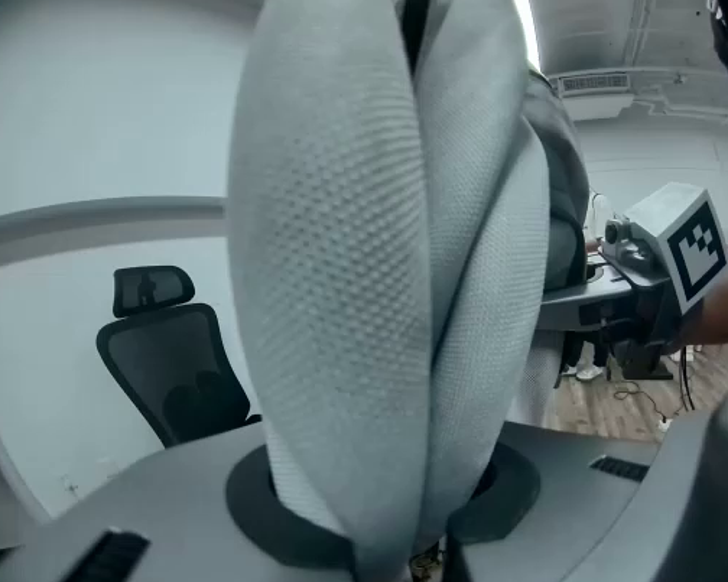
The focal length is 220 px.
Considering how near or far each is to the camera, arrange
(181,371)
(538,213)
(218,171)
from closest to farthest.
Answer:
1. (538,213)
2. (181,371)
3. (218,171)

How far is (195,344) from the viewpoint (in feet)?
2.416

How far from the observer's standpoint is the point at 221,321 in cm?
95.9

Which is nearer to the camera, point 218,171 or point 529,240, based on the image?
point 529,240

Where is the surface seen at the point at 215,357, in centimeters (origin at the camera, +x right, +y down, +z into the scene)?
(-61.8, 27.1, 79.2)

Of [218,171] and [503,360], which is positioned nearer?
[503,360]

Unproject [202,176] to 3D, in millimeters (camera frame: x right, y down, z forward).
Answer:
(-702, -500, 776)

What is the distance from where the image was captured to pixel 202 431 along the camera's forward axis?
59.2 cm

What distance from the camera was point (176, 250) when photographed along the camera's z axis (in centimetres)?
81.8

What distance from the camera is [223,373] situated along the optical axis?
0.788 metres

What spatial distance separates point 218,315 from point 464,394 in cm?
116.0

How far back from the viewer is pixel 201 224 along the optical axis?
89.7 centimetres

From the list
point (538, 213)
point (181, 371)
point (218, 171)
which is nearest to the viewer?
point (538, 213)

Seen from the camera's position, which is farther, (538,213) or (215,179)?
(215,179)

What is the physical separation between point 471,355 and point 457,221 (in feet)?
0.119

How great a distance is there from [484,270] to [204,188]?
44.00 inches

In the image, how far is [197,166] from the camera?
75.2 centimetres

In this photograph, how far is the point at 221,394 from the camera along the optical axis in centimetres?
73.2

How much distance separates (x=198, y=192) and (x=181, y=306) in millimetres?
480

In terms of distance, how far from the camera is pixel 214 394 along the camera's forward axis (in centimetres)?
70.6

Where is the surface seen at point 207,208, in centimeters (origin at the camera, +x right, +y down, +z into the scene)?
(-75.9, -40.2, 90.4)

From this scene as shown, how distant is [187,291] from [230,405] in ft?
1.607

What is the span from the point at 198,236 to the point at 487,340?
3.939ft
